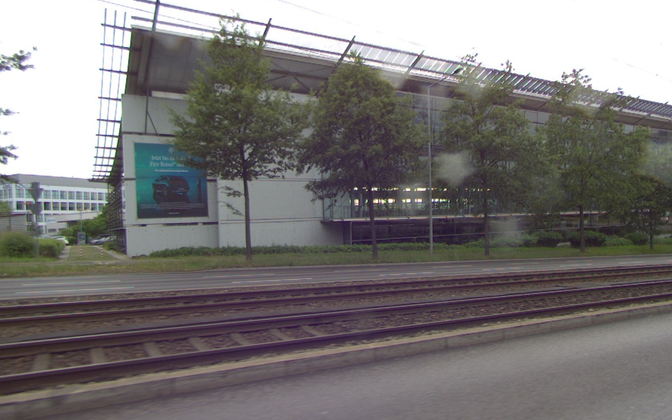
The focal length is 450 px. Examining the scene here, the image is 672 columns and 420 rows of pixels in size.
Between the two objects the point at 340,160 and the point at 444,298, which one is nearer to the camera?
the point at 444,298

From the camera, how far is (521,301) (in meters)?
9.76

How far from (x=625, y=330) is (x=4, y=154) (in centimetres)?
2420

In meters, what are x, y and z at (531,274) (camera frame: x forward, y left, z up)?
(16.34, -7.11, -2.25)

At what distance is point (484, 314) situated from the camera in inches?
299

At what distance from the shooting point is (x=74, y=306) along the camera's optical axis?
28.5ft

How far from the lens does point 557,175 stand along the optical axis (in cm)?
3662

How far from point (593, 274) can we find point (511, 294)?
23.7ft

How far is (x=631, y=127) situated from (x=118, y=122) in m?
42.5

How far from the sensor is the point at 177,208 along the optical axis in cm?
3772

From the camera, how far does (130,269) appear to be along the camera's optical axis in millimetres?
19595

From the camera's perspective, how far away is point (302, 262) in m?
23.7

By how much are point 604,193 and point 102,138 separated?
44107 millimetres

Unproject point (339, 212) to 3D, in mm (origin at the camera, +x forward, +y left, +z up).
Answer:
(44432, -311, -212)

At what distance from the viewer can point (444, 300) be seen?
361 inches

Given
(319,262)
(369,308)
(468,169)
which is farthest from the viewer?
(468,169)

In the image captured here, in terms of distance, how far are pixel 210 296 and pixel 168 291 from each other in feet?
4.16

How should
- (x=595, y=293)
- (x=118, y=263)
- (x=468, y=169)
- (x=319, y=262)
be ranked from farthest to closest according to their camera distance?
(x=468, y=169) → (x=319, y=262) → (x=118, y=263) → (x=595, y=293)

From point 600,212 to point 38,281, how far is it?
50723mm

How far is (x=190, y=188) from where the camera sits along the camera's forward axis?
3839 cm

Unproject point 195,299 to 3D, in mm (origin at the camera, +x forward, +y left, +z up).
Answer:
(9929, 3163, -1940)

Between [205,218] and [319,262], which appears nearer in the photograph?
[319,262]
